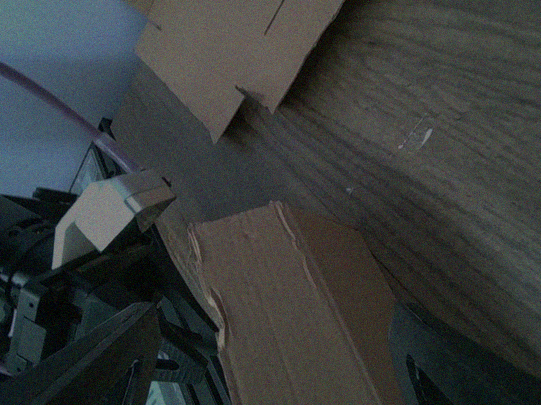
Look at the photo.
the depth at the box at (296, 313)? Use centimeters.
13.5
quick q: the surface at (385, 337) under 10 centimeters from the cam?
no
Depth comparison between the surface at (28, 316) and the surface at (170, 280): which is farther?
surface at (170, 280)
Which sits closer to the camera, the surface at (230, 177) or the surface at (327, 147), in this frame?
surface at (327, 147)
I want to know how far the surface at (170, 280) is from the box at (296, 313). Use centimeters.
12.0
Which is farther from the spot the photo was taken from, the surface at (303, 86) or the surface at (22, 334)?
surface at (303, 86)
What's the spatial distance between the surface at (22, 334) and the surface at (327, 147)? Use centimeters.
23.4
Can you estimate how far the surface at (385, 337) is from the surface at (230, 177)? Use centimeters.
23.4
